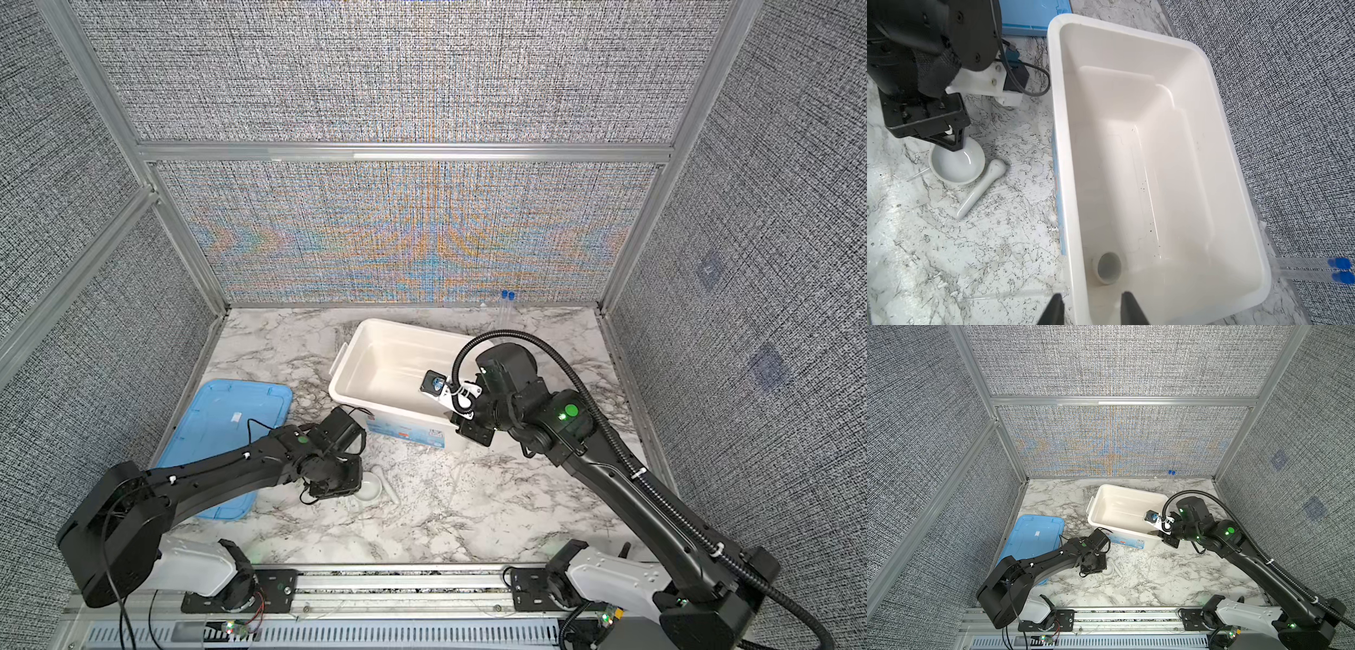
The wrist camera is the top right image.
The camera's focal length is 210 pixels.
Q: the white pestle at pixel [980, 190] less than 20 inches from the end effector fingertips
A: Yes
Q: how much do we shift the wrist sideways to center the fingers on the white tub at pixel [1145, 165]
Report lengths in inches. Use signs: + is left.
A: -4.3
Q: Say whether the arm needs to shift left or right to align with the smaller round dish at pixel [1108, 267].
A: right
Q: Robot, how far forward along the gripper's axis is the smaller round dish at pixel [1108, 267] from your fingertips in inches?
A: 6.9
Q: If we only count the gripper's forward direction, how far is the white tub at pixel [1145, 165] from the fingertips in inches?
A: 13.7
